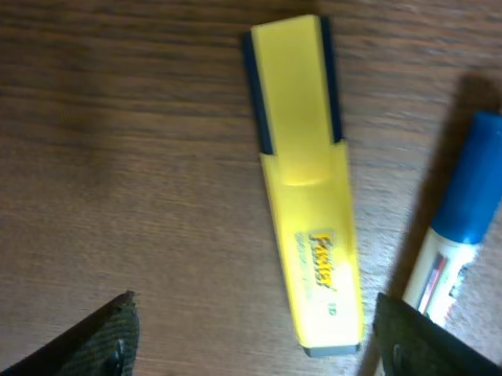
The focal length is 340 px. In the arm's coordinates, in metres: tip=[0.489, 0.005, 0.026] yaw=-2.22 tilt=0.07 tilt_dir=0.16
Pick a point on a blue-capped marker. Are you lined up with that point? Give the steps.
Blue-capped marker: at (500, 132)
Spot straight below the gripper: (264, 247)
Gap right in the picture ≈ 0.064 m
Gap up in the picture ≈ 0.048 m
Picture right, in the arm's axes = (cos(yaw), sin(yaw)) = (cos(-2.22), sin(-2.22)) = (-0.605, -0.797)
Picture up, in the arm's axes = (-sin(yaw), cos(yaw)) = (0.797, -0.605)
Move = gap right · picture right + gap up · picture up = 0.064 · (-0.605, -0.797) + 0.048 · (0.797, -0.605) = (0.000, -0.080) m
New position = tip + move = (0.489, 0.005) + (0.000, -0.080) = (0.489, -0.075) m
Distance to move = √(0.000² + (-0.080)²) = 0.080 m
Lined up (within 0.02 m)? 0.080 ≥ 0.02, so no
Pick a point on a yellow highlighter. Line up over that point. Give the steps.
Yellow highlighter: at (289, 50)
Spot straight below the gripper: (264, 247)
Gap right in the picture ≈ 0.006 m
Gap up in the picture ≈ 0.068 m
Picture right, in the arm's axes = (cos(yaw), sin(yaw)) = (cos(-2.22), sin(-2.22)) = (-0.605, -0.797)
Picture up, in the arm's axes = (-sin(yaw), cos(yaw)) = (0.797, -0.605)
Move = gap right · picture right + gap up · picture up = 0.006 · (-0.605, -0.797) + 0.068 · (0.797, -0.605) = (0.051, -0.046) m
New position = tip + move = (0.489, 0.005) + (0.051, -0.046) = (0.540, -0.041) m
Distance to move = √(0.051² + (-0.046)²) = 0.069 m
Already lined up (within 0.02 m)? 0.069 ≥ 0.02, so no
